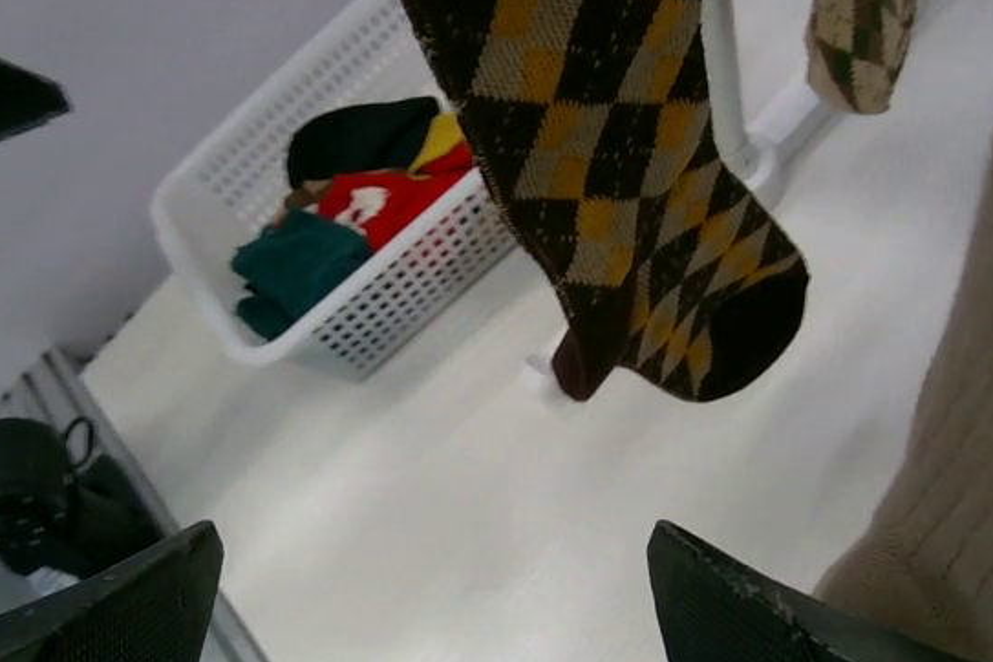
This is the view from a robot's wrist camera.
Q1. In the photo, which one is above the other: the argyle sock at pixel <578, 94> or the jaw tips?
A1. the argyle sock at pixel <578, 94>

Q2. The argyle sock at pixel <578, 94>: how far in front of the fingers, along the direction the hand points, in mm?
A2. 93 mm

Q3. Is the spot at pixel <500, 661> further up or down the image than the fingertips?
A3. down

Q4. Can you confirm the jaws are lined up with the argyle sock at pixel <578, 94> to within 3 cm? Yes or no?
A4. no

